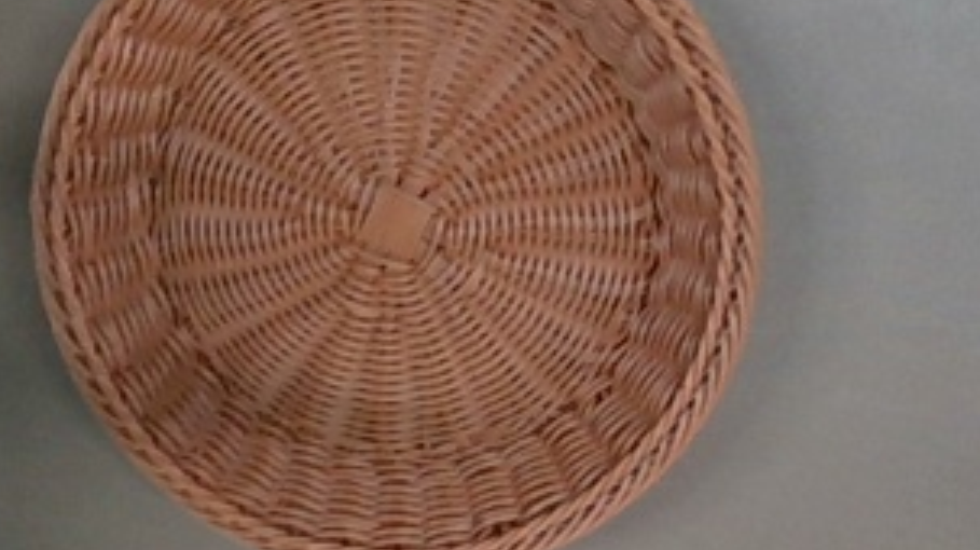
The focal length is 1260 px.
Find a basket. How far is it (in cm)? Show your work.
Position in the image: (396, 182)
Edge pixels: (33, 218), (758, 218)
Apparent size = 758 - 33 = 725 px
Actual size ≈ 29.0 cm
Distance = focal length · actual size / apparent size = 1260 · 29.0 / 725 = 50.4 cm
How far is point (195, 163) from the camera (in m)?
0.539
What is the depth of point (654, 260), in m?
0.527
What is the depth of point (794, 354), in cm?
55.0
